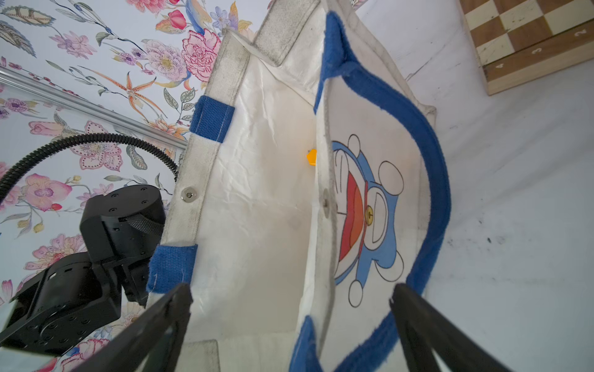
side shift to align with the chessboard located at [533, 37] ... 24 centimeters to the right
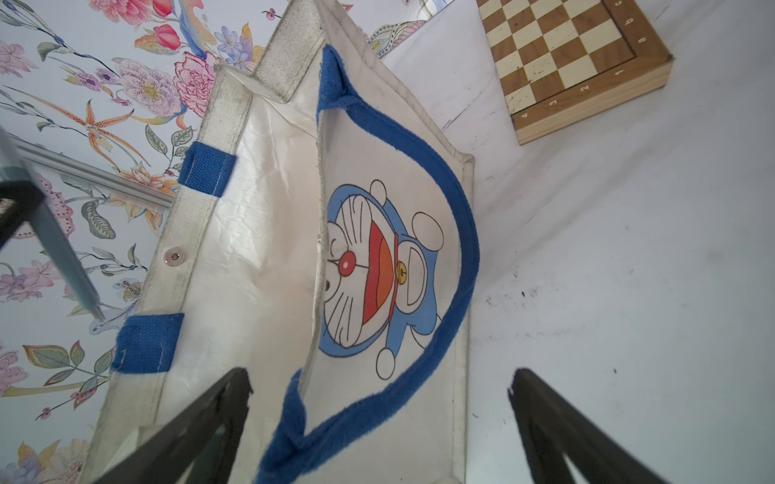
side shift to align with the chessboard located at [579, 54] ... 19 centimeters to the right
